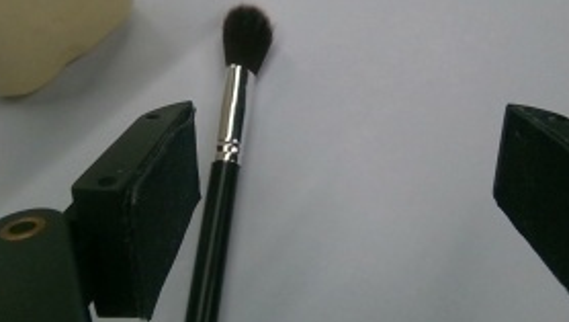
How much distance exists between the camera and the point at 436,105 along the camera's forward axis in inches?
8.80

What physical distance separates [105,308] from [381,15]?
0.697ft

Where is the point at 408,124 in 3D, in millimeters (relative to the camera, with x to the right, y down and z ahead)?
(62, -18, 217)

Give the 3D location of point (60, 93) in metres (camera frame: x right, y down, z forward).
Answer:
(-0.100, -0.031, 0.200)

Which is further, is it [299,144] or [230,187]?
[299,144]

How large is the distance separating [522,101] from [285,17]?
135 mm

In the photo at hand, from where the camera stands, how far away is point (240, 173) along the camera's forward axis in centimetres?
19.7

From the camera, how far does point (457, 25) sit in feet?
0.804

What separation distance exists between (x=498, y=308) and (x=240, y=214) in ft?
0.383

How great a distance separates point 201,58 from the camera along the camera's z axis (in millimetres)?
216

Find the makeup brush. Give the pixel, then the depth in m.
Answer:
(222, 189), 0.183 m

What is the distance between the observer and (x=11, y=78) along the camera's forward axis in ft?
0.576

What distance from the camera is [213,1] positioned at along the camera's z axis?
9.06 inches

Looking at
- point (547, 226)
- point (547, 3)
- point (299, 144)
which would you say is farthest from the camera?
point (547, 3)

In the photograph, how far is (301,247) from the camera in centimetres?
18.8

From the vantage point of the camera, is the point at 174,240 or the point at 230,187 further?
the point at 230,187

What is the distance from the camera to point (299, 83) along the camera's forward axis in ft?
0.715

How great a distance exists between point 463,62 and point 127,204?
215 mm
